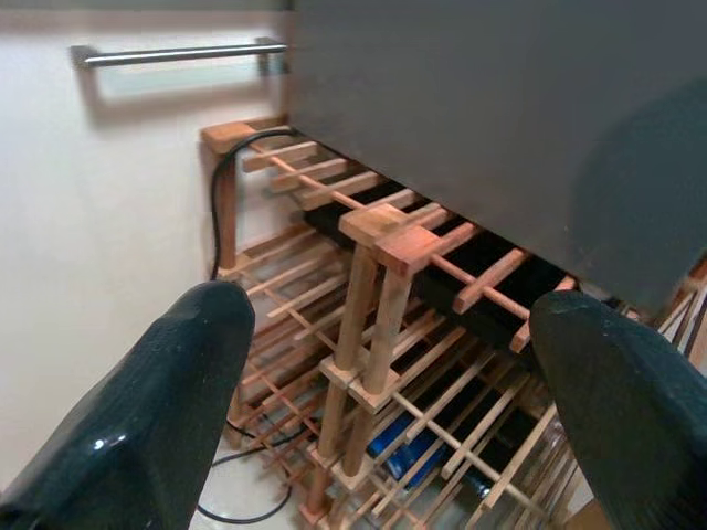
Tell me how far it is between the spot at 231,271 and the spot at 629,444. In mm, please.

546

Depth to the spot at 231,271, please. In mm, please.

575

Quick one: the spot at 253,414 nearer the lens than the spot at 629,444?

nope

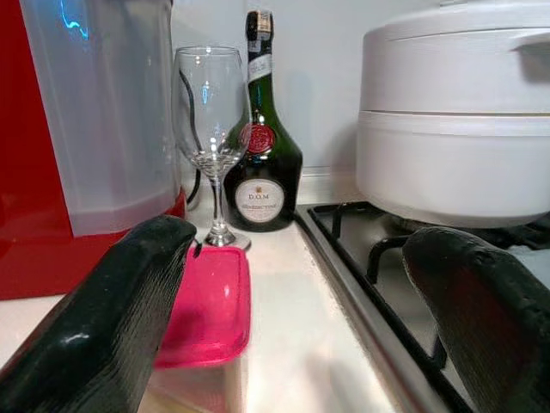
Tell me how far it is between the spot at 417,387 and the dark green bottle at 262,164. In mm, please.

261

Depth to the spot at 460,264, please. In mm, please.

77

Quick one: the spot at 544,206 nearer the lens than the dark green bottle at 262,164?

yep

